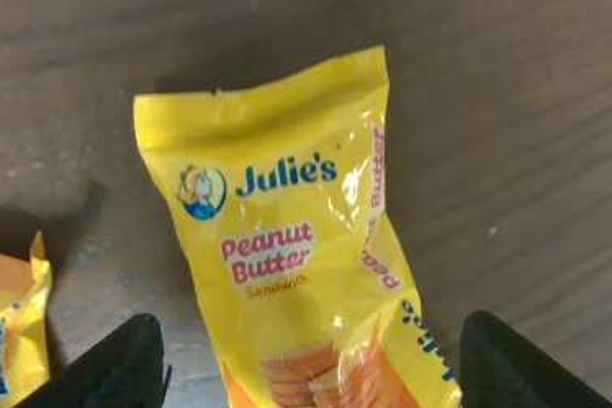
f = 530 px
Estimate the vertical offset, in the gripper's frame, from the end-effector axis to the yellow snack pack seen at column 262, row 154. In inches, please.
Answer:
0.8 in up.
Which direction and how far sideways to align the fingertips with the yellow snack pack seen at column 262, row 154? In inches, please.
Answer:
0.4 in to the left.
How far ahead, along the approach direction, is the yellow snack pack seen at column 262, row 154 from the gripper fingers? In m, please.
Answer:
0.041 m.
